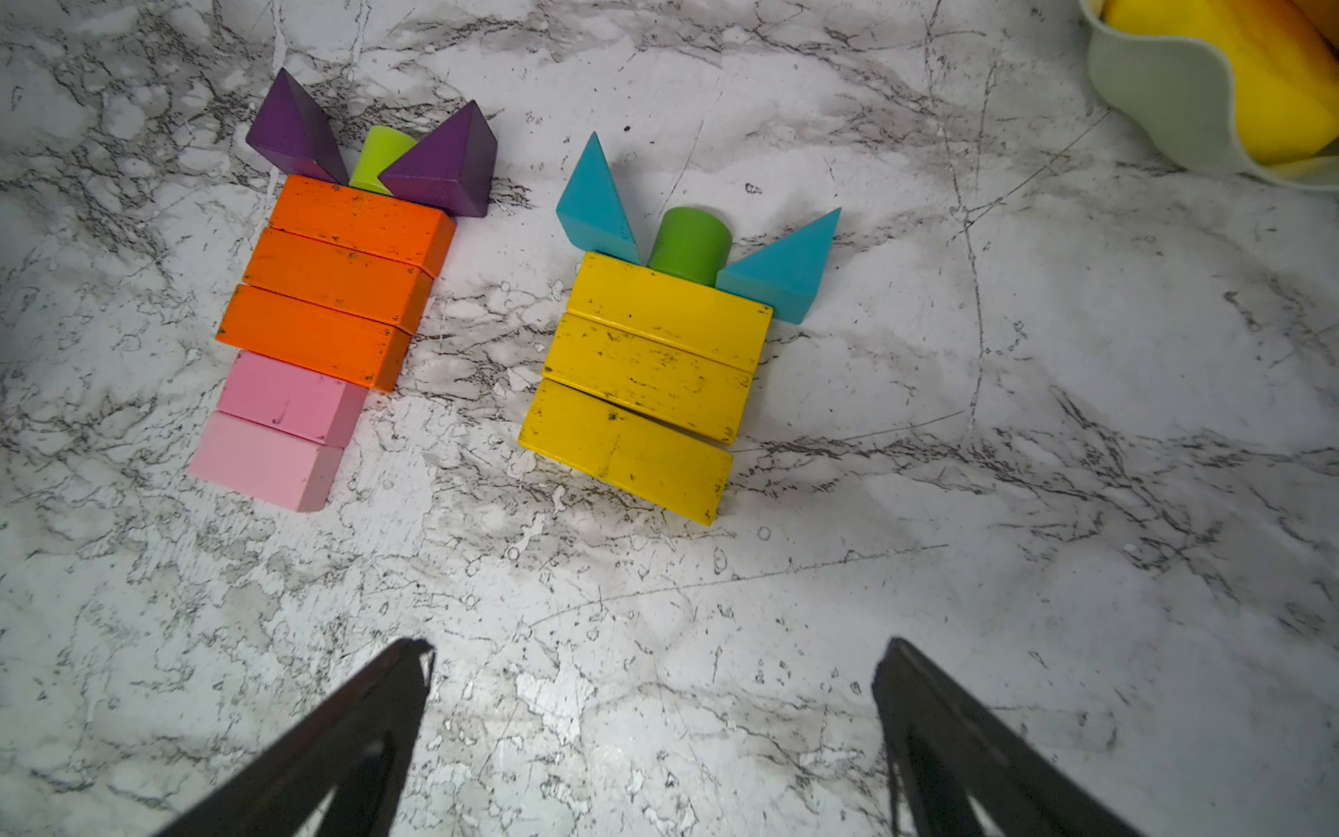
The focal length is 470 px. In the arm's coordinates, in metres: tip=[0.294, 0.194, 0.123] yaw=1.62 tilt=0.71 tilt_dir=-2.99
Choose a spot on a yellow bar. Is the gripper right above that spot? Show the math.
Yellow bar: at (602, 440)
Going straight down, the gripper lands at: (677, 598)
Gap right in the image ~ -0.031 m
Gap up in the image ~ 0.062 m
Image right, in the arm's axes = (cos(yaw), sin(yaw)) = (cos(1.62), sin(1.62)) = (-0.049, 0.999)
Image up, in the arm's axes = (-sin(yaw), cos(yaw)) = (-0.999, -0.049)
Move = gap right * image right + gap up * image up = -0.031 * (-0.049, 0.999) + 0.062 * (-0.999, -0.049) = (-0.060, -0.034) m
New position = tip + move = (0.294, 0.194) + (-0.060, -0.034) = (0.234, 0.160) m
Length of the move = sqrt((-0.060)**2 + (-0.034)**2) = 0.069 m
Lined up (within 0.02 m)? 0.069 >= 0.02, so no
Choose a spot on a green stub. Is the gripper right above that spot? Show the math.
Green stub: at (690, 251)
Going straight down, the gripper lands at: (677, 598)
Gap right in the image ~ 0.007 m
Gap up in the image ~ 0.142 m
Image right, in the arm's axes = (cos(yaw), sin(yaw)) = (cos(1.62), sin(1.62)) = (-0.049, 0.999)
Image up, in the arm's axes = (-sin(yaw), cos(yaw)) = (-0.999, -0.049)
Move = gap right * image right + gap up * image up = 0.007 * (-0.049, 0.999) + 0.142 * (-0.999, -0.049) = (-0.142, 0.000) m
New position = tip + move = (0.294, 0.194) + (-0.142, 0.000) = (0.152, 0.194) m
Length of the move = sqrt((-0.142)**2 + 0.000**2) = 0.142 m
Lined up (within 0.02 m)? 0.142 >= 0.02, so no
